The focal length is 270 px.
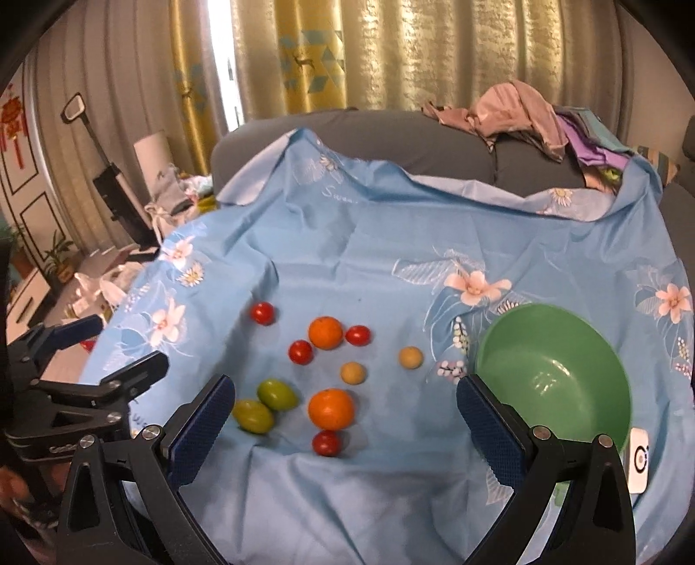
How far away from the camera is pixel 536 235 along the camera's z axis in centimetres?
45.7

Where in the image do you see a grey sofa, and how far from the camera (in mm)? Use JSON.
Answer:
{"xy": [391, 131], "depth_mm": 543}

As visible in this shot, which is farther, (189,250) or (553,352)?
(189,250)

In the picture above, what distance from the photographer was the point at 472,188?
531 mm

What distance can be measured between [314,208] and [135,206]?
1.15 m

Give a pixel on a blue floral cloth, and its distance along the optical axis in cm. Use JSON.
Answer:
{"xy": [348, 244], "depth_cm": 45.6}

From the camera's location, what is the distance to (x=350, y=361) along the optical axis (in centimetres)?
31.2

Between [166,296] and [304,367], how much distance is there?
0.30 m

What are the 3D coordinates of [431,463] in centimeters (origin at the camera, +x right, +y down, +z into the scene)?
(7.5, 14.4, 19.2)

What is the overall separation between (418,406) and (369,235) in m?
0.32

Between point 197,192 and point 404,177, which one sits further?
point 197,192

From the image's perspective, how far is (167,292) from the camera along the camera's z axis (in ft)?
1.33

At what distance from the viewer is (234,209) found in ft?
2.02

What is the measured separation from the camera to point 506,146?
49.3cm

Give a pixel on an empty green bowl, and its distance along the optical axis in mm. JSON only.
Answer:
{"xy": [554, 374], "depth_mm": 253}

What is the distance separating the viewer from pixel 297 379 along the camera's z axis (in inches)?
11.78

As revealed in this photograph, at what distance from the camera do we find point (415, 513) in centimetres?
17.7

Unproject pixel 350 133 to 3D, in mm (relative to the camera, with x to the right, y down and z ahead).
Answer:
(11, -392, 552)

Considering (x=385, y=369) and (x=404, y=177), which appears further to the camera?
(x=404, y=177)

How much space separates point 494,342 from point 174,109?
1447mm
